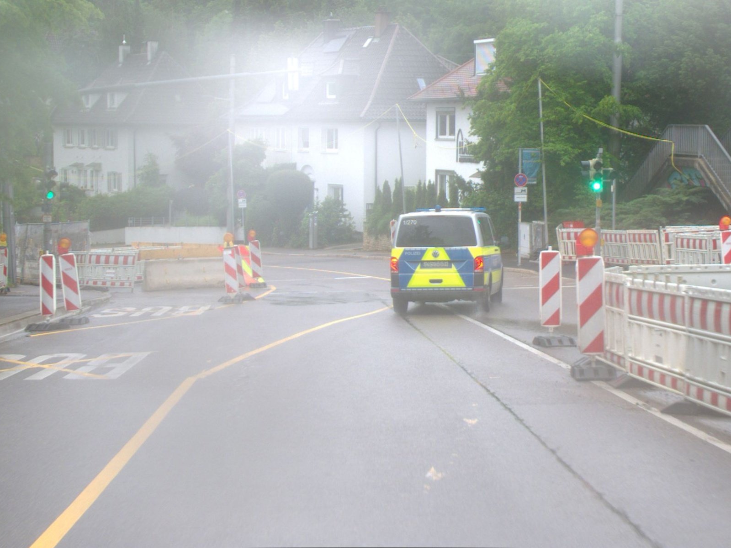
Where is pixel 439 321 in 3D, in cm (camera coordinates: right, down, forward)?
(126, 81, 2662)

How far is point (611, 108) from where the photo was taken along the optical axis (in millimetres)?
49868

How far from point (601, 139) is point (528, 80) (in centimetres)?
575

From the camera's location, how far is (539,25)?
167ft

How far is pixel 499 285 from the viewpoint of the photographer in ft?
94.9

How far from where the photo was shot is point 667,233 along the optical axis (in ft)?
139

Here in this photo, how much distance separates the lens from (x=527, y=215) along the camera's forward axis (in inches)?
2277

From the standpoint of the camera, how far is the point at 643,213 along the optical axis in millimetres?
47634

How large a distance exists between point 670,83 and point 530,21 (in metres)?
5.17

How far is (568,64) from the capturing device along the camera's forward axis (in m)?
50.1

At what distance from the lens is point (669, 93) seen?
173 feet

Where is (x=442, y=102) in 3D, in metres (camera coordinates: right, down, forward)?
(3.40, -7.61, 69.80)

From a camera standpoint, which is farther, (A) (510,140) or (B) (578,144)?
(A) (510,140)

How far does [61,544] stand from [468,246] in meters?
21.1

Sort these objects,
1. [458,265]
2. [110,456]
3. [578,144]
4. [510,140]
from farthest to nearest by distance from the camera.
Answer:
1. [510,140]
2. [578,144]
3. [458,265]
4. [110,456]

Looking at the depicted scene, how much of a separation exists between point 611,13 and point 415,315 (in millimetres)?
23862

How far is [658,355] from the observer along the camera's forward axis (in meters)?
15.1

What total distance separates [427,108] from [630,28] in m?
26.2

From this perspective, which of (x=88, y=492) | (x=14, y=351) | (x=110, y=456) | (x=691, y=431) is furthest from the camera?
(x=14, y=351)

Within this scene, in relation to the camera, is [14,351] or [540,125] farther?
[540,125]

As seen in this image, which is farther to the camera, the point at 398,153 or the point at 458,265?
the point at 398,153

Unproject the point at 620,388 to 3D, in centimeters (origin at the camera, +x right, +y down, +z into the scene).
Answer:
(254, 113, 1560)

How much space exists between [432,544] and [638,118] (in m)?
46.6
